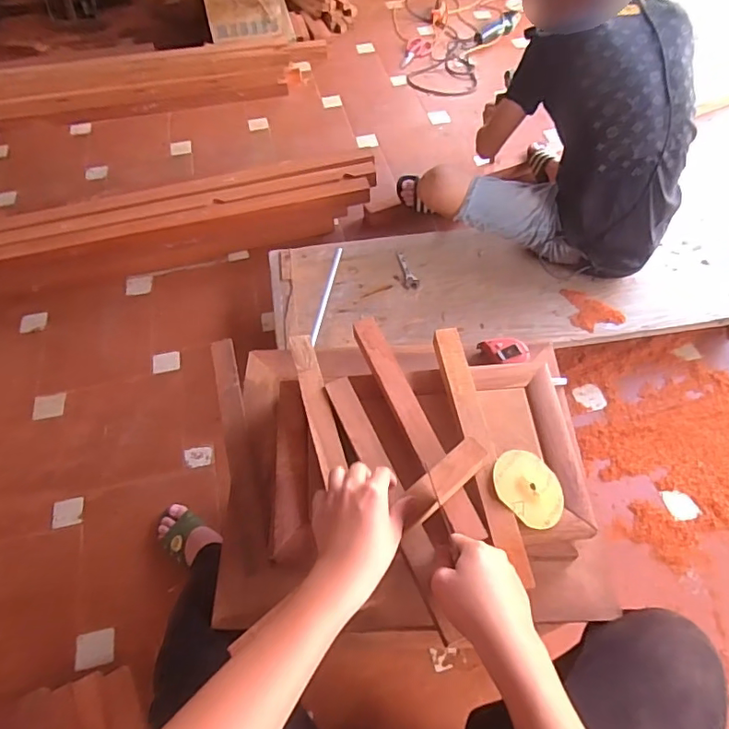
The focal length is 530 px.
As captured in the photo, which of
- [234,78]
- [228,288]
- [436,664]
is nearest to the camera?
[436,664]

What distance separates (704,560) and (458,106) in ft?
5.887

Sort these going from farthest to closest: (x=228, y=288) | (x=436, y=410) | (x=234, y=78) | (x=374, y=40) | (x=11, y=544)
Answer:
(x=374, y=40)
(x=234, y=78)
(x=228, y=288)
(x=11, y=544)
(x=436, y=410)

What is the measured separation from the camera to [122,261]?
161.1 cm

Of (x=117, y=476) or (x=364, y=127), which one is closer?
(x=117, y=476)

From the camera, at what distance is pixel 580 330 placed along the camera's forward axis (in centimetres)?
130.6

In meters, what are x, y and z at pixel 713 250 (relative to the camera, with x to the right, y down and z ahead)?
(0.947, -0.310, 1.429)

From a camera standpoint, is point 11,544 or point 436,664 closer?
point 436,664

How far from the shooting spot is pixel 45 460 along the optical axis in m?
1.314

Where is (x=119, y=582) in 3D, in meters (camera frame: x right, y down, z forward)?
(-0.516, 0.458, 1.110)

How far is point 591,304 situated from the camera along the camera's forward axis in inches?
52.93

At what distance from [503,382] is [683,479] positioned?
2.478 ft

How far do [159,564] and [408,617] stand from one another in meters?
0.733

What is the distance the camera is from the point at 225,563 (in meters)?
0.653

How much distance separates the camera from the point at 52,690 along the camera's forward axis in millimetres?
1000

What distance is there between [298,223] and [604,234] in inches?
34.17

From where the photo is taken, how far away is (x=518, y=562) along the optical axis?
557mm

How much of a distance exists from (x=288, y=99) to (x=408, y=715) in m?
2.163

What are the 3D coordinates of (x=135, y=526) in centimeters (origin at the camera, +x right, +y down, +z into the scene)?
(-51.3, 36.3, 117.9)

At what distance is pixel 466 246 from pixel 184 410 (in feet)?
2.884

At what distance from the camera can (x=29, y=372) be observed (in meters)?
1.430

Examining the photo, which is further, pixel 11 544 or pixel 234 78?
pixel 234 78

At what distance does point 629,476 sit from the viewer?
1.204m
